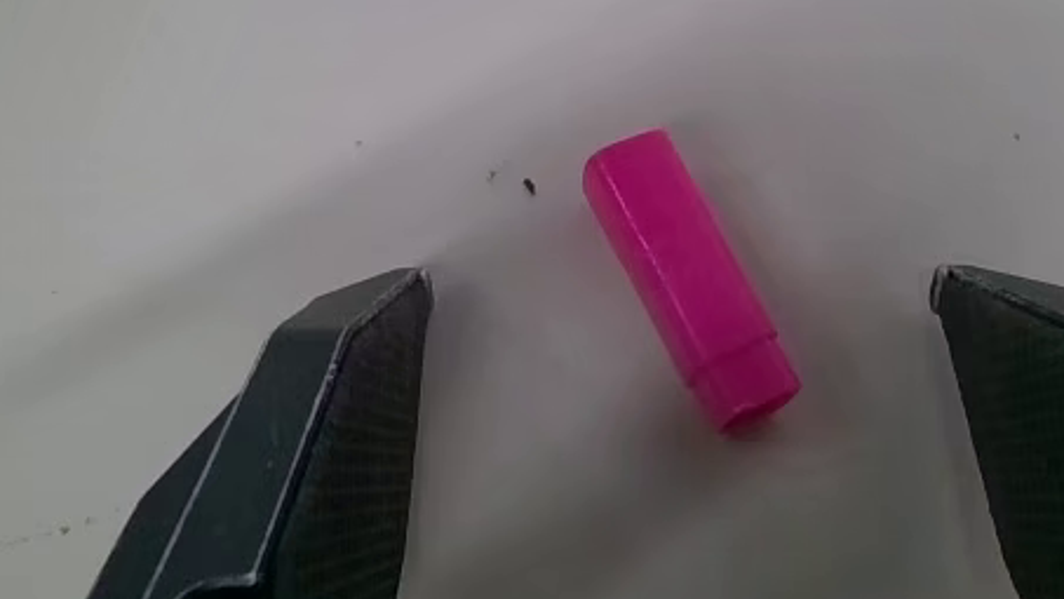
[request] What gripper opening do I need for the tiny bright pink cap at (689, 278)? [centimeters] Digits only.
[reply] 1.1
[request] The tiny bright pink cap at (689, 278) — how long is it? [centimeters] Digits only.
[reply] 3.3
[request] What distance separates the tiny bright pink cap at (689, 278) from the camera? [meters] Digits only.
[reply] 0.095
